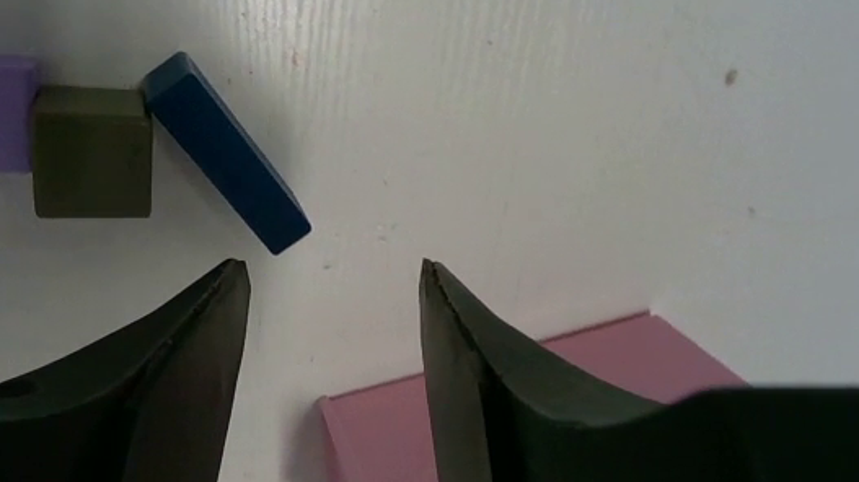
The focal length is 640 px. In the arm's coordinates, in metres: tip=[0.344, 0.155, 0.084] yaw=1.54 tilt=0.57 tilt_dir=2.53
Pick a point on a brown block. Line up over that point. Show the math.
Brown block: pixel (92, 150)
Spot straight below the gripper: (289, 205)
Gap right in the image ~ -0.051 m
Gap up in the image ~ 0.022 m
Image right, in the arm's axes = (cos(yaw), sin(yaw)) = (cos(1.54), sin(1.54)) = (0.031, 1.000)
Image up, in the arm's axes = (-sin(yaw), cos(yaw)) = (-1.000, 0.031)
Move = gap right * image right + gap up * image up = -0.051 * (0.031, 1.000) + 0.022 * (-1.000, 0.031) = (-0.024, -0.050) m
Target = tip + move = (0.344, 0.155) + (-0.024, -0.050) = (0.320, 0.105) m
Length of the move = sqrt((-0.024)**2 + (-0.050)**2) = 0.055 m
Already lined up (within 0.02 m)? 0.055 >= 0.02, so no
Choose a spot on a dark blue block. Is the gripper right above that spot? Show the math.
Dark blue block: pixel (225, 150)
Spot straight below the gripper: (289, 205)
Gap right in the image ~ -0.018 m
Gap up in the image ~ 0.018 m
Image right, in the arm's axes = (cos(yaw), sin(yaw)) = (cos(1.54), sin(1.54)) = (0.031, 1.000)
Image up, in the arm's axes = (-sin(yaw), cos(yaw)) = (-1.000, 0.031)
Move = gap right * image right + gap up * image up = -0.018 * (0.031, 1.000) + 0.018 * (-1.000, 0.031) = (-0.019, -0.017) m
Target = tip + move = (0.344, 0.155) + (-0.019, -0.017) = (0.325, 0.138) m
Length of the move = sqrt((-0.019)**2 + (-0.017)**2) = 0.025 m
Lined up (within 0.02 m)? 0.025 >= 0.02, so no
